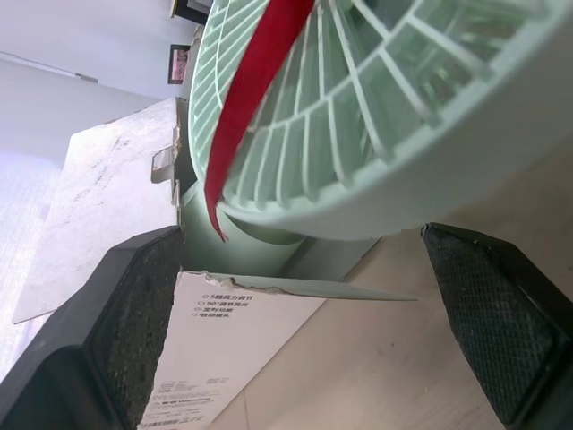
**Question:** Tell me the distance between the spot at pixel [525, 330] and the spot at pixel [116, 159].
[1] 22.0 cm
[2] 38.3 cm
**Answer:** 1

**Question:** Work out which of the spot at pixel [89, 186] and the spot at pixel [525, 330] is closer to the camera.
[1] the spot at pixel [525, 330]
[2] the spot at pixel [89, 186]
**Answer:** 1

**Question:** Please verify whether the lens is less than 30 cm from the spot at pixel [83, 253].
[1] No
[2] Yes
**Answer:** 2

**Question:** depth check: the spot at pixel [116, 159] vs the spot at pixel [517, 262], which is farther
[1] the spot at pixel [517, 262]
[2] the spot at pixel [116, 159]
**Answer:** 2

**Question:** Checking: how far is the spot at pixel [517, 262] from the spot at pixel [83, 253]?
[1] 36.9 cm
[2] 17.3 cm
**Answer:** 2

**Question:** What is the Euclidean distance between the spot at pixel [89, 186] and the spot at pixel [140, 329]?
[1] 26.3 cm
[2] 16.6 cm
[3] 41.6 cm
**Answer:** 2

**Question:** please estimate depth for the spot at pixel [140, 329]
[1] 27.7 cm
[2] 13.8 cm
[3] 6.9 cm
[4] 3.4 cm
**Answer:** 3

